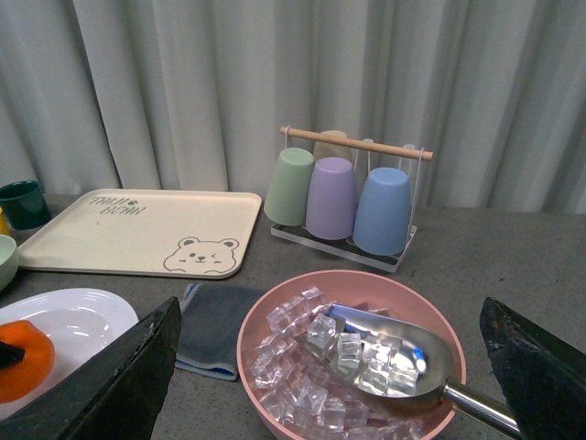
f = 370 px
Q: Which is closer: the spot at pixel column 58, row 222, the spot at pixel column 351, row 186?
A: spot at pixel column 351, row 186
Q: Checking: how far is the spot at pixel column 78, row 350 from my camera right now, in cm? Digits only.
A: 43.7
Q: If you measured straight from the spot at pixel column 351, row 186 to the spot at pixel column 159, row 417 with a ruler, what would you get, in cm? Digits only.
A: 36.6
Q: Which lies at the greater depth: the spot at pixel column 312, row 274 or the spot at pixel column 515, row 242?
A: spot at pixel column 515, row 242
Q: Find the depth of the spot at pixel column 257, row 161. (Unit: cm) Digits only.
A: 74.1
